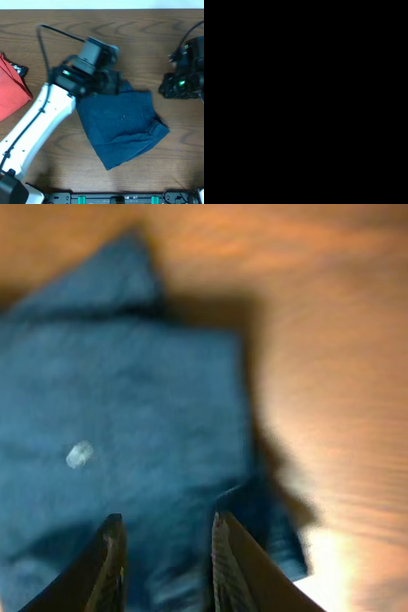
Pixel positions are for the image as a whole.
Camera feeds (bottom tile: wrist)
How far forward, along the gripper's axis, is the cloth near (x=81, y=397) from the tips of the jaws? Approximately 165 millimeters.
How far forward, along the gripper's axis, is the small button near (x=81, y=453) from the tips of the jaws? Approximately 159 millimeters.
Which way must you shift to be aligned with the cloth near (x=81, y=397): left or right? Left.
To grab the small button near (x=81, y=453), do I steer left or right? Left.
